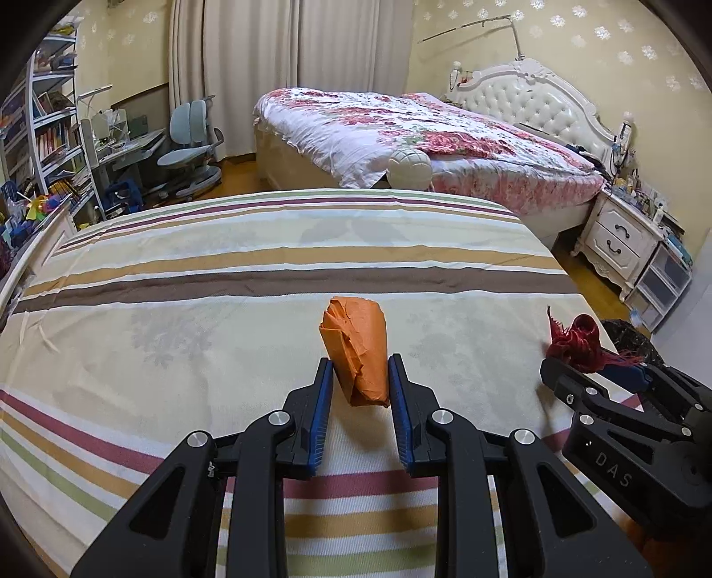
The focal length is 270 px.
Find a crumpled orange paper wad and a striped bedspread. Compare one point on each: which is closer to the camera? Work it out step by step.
Crumpled orange paper wad: at (356, 351), depth ≈ 11.1 cm
Striped bedspread: at (223, 285), depth ≈ 19.3 cm
Depths: 11.1 < 19.3
Answer: crumpled orange paper wad
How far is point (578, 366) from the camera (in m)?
0.125
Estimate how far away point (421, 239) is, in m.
0.247
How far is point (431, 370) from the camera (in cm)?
15.2
